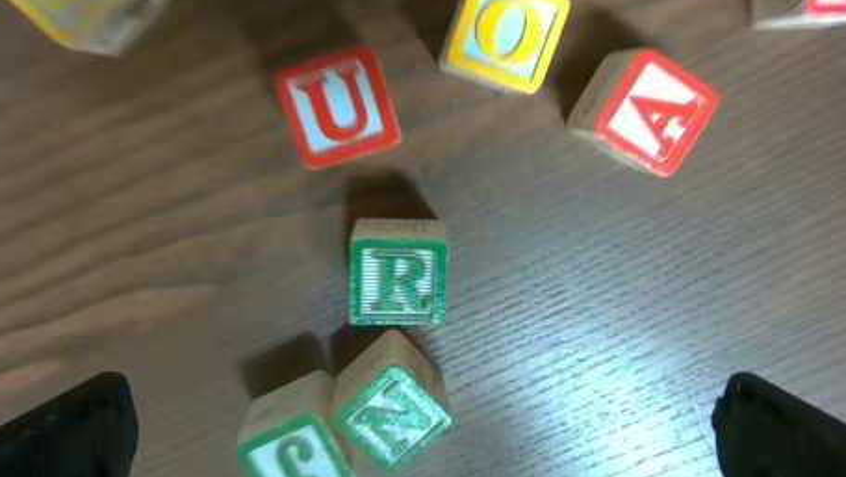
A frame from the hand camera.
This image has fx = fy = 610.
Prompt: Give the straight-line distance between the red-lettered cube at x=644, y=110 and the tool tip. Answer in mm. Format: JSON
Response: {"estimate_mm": 126}

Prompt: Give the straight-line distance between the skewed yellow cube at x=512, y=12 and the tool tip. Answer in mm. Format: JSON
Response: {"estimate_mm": 122}

